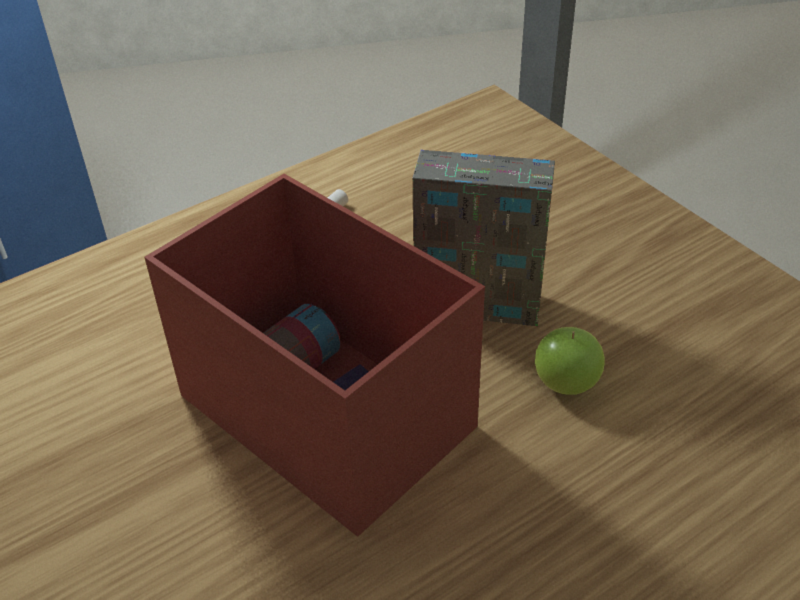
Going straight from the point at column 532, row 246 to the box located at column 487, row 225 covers 0.2 feet.
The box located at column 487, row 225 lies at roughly 3.7 feet from the camera.
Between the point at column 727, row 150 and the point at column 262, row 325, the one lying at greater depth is the point at column 727, row 150.
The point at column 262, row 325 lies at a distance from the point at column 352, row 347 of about 0.4 feet.
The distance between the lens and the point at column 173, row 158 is 10.0 feet.
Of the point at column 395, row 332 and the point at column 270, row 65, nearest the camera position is the point at column 395, row 332.
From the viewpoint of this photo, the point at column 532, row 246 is 3.8 feet away.
